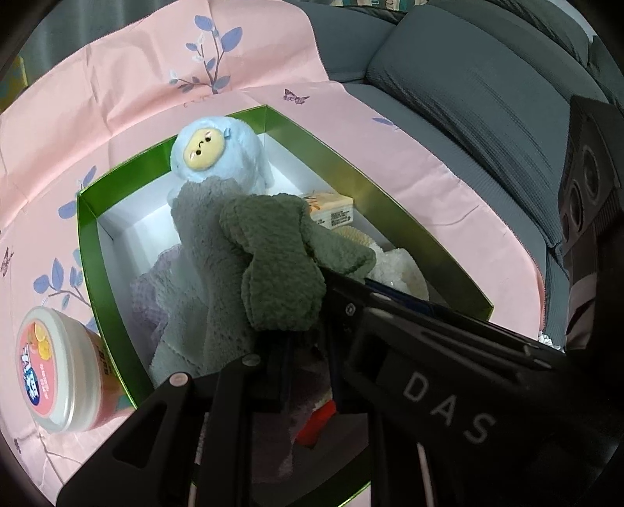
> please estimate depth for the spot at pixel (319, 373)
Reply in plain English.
Roughly 105 mm.
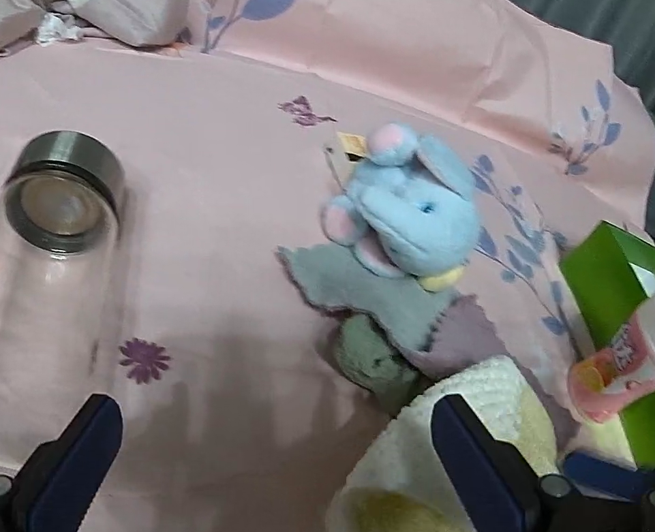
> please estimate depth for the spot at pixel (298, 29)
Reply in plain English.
Roughly 457 mm.
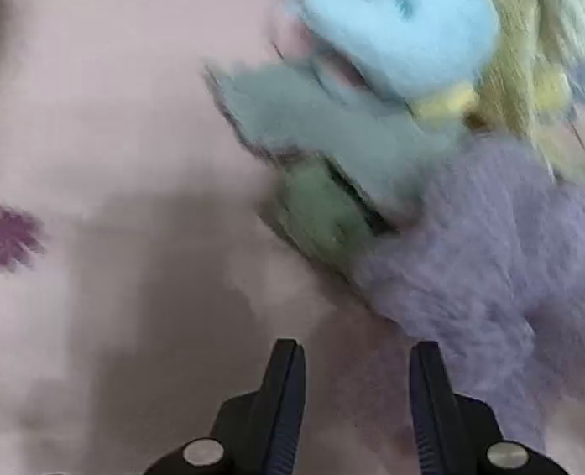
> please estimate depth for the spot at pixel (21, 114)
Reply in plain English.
Roughly 172 mm.
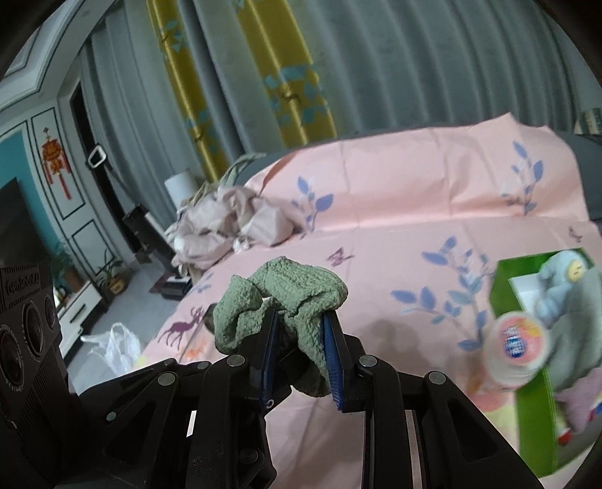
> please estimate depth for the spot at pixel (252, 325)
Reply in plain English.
Roughly 120 mm.
